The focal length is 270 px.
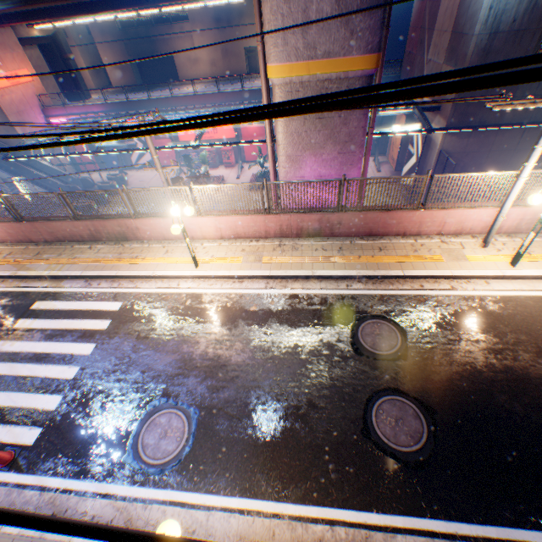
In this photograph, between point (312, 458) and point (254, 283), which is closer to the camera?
point (312, 458)

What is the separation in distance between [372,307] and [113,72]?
2267 inches

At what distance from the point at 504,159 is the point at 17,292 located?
27061 mm

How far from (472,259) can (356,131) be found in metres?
5.53

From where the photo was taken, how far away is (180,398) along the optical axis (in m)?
6.36

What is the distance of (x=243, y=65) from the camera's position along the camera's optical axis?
4228cm

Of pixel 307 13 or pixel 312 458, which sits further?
pixel 307 13

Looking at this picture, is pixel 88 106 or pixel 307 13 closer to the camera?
pixel 307 13

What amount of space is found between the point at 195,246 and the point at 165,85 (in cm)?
4614

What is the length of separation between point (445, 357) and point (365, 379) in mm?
2038

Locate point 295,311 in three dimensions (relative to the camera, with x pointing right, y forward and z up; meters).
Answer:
(0.73, 7.93, -1.18)

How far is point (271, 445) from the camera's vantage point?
18.0 feet

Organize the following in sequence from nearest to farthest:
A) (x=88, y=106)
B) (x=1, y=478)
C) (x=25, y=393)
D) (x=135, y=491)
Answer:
1. (x=135, y=491)
2. (x=1, y=478)
3. (x=25, y=393)
4. (x=88, y=106)

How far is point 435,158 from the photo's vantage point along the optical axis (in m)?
18.3

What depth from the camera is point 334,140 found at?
9219 mm

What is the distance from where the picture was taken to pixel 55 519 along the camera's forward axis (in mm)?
890

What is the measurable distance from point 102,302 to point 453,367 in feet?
33.5

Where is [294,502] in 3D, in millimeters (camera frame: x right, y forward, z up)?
(413, 4809, -4110)

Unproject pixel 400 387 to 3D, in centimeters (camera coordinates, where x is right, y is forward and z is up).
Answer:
(292, 608, -261)

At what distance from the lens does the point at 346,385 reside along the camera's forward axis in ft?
20.4

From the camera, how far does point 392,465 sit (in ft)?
16.6

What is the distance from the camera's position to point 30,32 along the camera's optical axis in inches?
1144

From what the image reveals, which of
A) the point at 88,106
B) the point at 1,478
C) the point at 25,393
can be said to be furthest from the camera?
the point at 88,106
